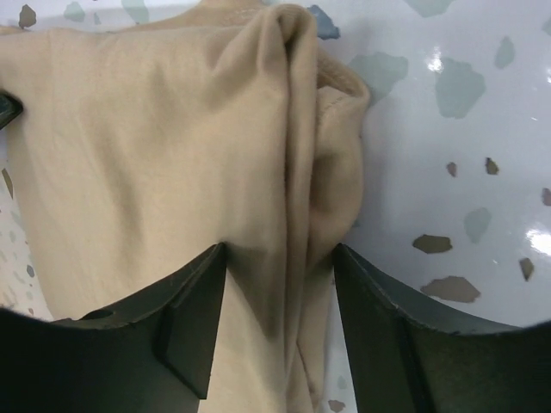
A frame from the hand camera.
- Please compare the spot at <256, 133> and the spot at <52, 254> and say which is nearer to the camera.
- the spot at <256, 133>
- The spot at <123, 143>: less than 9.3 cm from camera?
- no
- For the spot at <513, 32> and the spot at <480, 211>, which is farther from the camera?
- the spot at <480, 211>
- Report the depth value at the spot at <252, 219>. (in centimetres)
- 13.0 cm
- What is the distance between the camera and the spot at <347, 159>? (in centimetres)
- 12.2 cm
